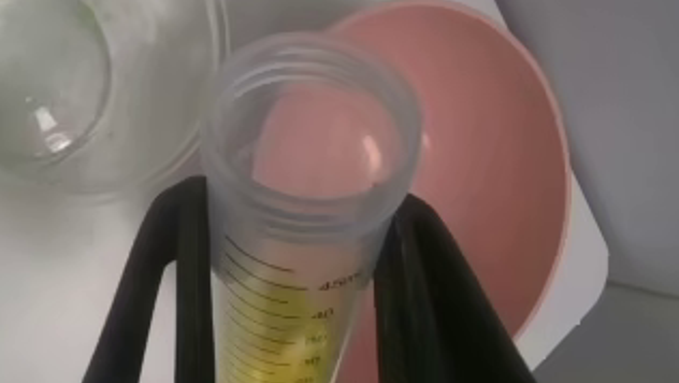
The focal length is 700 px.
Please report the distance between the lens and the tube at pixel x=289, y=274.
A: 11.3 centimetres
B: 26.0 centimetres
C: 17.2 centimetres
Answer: A
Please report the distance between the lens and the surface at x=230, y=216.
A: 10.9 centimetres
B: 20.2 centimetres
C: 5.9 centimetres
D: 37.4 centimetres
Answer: A
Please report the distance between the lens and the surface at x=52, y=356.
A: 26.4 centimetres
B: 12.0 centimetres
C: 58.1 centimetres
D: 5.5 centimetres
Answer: A
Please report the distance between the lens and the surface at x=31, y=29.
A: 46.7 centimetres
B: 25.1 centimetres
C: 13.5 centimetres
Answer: B
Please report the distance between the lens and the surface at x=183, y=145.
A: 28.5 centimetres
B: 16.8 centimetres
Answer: A
